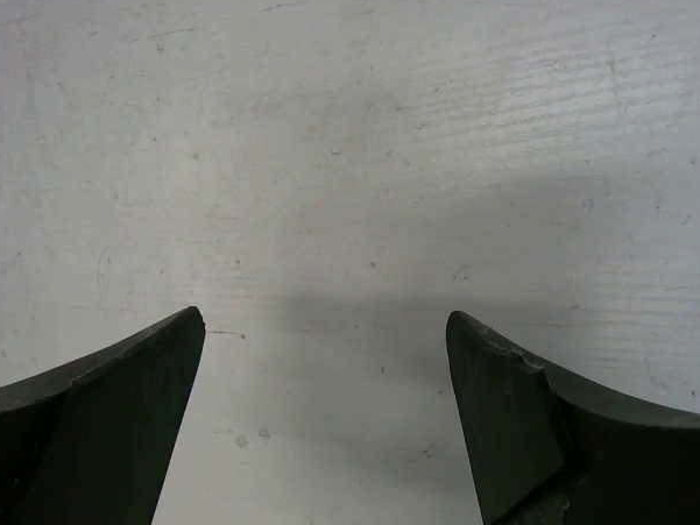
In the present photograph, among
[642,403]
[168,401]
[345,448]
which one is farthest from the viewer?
[345,448]

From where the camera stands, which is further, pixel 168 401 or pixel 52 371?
pixel 168 401

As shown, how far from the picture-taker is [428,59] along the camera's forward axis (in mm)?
158

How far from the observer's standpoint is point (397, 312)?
0.179 metres

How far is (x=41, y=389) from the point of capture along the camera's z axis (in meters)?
0.080

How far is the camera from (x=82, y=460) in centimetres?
8.0

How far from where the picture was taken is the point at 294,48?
17.5 centimetres

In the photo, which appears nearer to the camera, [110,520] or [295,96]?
[110,520]

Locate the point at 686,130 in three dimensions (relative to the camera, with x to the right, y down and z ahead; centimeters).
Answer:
(9.9, -3.9, 13.5)

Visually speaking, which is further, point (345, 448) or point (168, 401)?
point (345, 448)

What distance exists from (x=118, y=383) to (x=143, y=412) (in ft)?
0.052

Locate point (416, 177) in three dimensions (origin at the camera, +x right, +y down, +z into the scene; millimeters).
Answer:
(24, -31, 167)

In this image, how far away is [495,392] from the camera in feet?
0.343

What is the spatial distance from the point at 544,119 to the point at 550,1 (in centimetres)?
3.5

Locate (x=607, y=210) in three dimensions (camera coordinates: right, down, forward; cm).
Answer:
(8.2, -1.7, 14.6)

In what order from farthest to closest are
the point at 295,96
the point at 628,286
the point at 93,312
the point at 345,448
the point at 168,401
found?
the point at 93,312
the point at 345,448
the point at 295,96
the point at 628,286
the point at 168,401

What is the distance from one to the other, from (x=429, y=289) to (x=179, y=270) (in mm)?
119

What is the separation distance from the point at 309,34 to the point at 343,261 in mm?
87

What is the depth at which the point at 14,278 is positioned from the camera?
26.3 cm

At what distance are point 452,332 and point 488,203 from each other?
0.155 ft

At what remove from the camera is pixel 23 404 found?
0.229 feet

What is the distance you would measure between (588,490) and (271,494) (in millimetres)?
189

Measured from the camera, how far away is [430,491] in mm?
188
